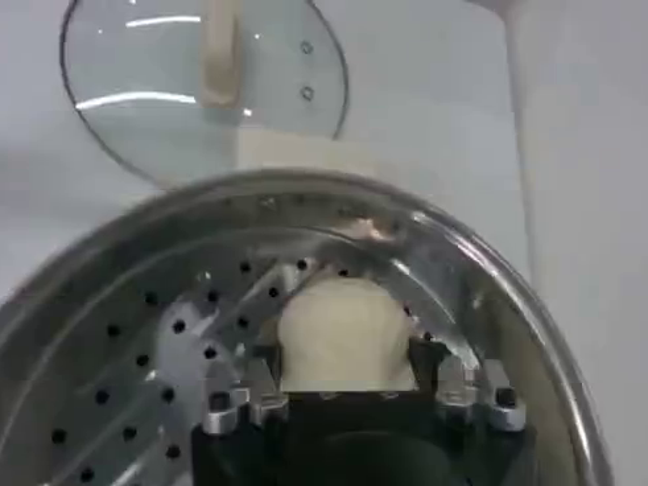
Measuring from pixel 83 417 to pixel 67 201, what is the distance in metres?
0.239

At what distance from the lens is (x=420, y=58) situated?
53.1cm

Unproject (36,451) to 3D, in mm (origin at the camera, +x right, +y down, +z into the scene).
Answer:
(-135, 97, 202)

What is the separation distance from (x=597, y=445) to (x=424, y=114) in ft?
1.280

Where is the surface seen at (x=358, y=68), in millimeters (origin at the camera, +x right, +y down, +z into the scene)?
(39, -198, 499)

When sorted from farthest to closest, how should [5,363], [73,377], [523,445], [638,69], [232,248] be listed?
[638,69]
[232,248]
[73,377]
[5,363]
[523,445]

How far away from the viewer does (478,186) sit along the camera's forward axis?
50.6 centimetres

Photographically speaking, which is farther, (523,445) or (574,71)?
(574,71)

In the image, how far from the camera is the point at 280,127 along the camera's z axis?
447 mm

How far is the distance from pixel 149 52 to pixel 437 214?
0.365 meters

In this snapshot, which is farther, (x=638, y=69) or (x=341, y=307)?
(x=638, y=69)

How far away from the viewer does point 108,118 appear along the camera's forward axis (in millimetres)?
415

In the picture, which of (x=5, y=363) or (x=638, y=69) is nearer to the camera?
(x=5, y=363)

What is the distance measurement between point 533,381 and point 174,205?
20.8cm

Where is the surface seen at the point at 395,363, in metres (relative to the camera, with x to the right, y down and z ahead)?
(0.030, 0.051, 0.183)

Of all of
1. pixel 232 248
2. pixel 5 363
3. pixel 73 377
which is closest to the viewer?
pixel 5 363

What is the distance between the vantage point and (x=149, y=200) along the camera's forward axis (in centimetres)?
18.0

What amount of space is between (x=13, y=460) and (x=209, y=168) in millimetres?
281

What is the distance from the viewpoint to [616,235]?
1.402 ft

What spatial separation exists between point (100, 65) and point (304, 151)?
312 mm

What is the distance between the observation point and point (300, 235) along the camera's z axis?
26.9cm

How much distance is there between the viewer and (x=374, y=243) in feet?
0.871

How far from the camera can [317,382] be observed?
0.575 feet
